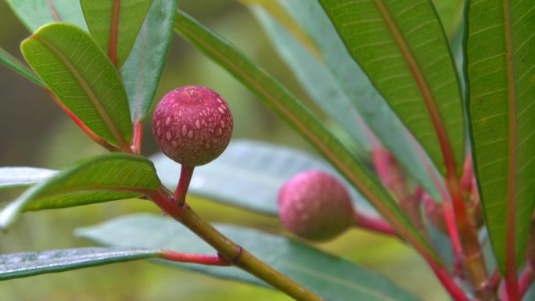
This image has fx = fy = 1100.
> Estimate, in the real 3D scene, the distance from the pink speckled fruit at (192, 125) to the green leaf at (299, 123). A rough figure will do.
4 cm.
> Estimate, in the real 3D scene, the distance from point (509, 19) to point (451, 119). A rough figure will do.
4 cm.
> Estimate, in the real 3D scene, the distance from point (80, 99) to point (328, 96). A rough figure will do.
11 cm.
> Looking at this photo, is the pink speckled fruit at (192, 125) or the green leaf at (299, 123) farther from where the picture was taken?
The green leaf.
> From this vantage point, how far off is point (80, 99)? A rough figure will do.
17 cm.
> What's the camera depth reading for point (451, 119)? A rough figure will do.
20 cm.
> distance from camera to point (328, 96)? A rough figure will do.
27 cm.
> How far from the camera would you say point (509, 19) is? A rough figure will do.
17 cm.
